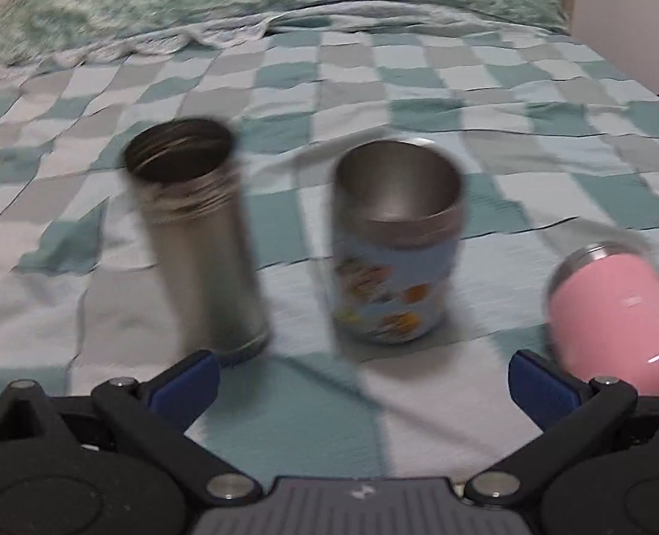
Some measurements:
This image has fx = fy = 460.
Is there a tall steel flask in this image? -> Yep.
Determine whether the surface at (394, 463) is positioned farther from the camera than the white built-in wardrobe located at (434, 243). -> I can't find the white built-in wardrobe in this picture.
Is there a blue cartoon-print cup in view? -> Yep.
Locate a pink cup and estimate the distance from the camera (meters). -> (627, 317), 0.20m
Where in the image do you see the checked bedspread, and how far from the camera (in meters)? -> (429, 80), 0.68m
